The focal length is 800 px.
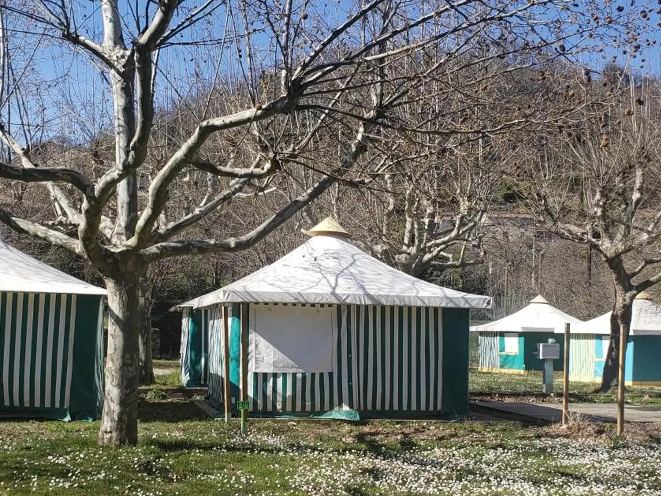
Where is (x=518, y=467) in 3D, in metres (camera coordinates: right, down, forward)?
(2.13, 2.48, 8.98)

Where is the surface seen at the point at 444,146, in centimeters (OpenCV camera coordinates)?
(104, -92, 745)

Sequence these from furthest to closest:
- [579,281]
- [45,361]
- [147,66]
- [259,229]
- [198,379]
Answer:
[579,281] > [198,379] > [45,361] > [259,229] > [147,66]

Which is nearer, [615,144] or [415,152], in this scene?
[415,152]

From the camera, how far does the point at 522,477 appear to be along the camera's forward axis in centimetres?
836

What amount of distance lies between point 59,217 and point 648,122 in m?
13.8

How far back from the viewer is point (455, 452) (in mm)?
9971

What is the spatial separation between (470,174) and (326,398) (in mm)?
6703

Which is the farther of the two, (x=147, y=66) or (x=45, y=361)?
(x=45, y=361)

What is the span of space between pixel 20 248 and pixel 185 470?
18410mm

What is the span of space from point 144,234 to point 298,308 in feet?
16.6

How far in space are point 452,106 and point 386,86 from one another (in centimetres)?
147

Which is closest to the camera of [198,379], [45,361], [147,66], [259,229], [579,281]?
[147,66]

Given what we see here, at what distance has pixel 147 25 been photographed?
7203mm

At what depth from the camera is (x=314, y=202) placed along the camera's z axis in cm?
2229

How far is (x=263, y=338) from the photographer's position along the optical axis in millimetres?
13449

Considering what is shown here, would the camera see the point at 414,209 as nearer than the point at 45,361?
No

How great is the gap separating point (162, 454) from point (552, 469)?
434 centimetres

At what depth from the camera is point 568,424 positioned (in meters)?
12.3

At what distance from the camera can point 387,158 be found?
31.2 ft

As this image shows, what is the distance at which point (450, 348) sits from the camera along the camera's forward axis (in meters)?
14.2

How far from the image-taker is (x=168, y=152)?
14.4m

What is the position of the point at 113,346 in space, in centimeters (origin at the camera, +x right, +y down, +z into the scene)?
(-251, 114, 917)
